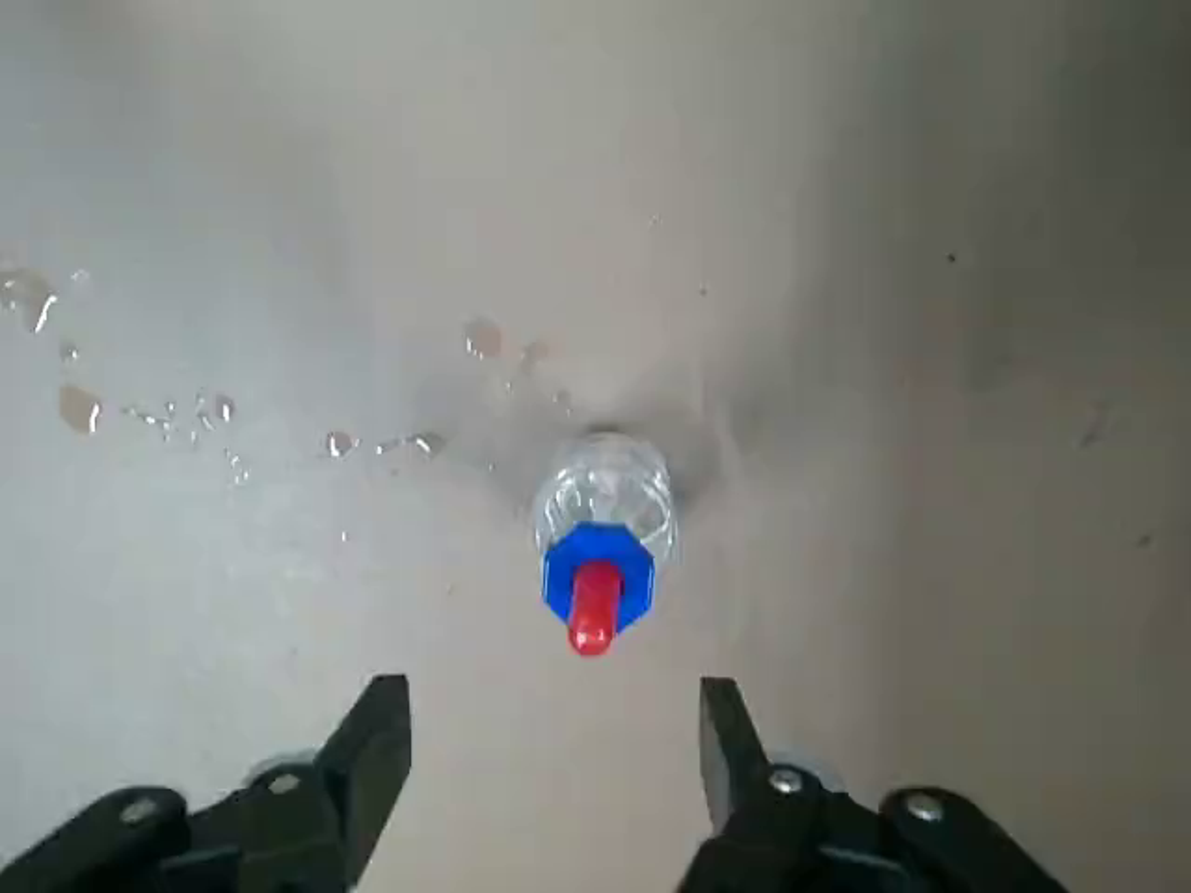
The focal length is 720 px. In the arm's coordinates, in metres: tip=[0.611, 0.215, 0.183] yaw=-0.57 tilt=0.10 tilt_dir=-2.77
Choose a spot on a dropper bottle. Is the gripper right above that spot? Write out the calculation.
Dropper bottle: at (602, 519)
Going straight down, the gripper lands at: (580, 600)
Gap right in the image ≈ 0.005 m
Gap up in the image ≈ 0.013 m
Image right, in the arm's axes = (cos(yaw), sin(yaw)) = (cos(-0.57), sin(-0.57)) = (0.842, -0.540)
Image up, in the arm's axes = (-sin(yaw), cos(yaw)) = (0.540, 0.842)
Move = gap right × image right + gap up × image up = 0.005 × (0.842, -0.540) + 0.013 × (0.540, 0.842) = (0.011, 0.008) m
Goal = tip + move = (0.611, 0.215) + (0.011, 0.008) = (0.622, 0.223) m
Distance to move = √(0.011² + 0.008²) = 0.014 m
Lined up (within 0.02 m)? 0.014 < 0.02, so yes
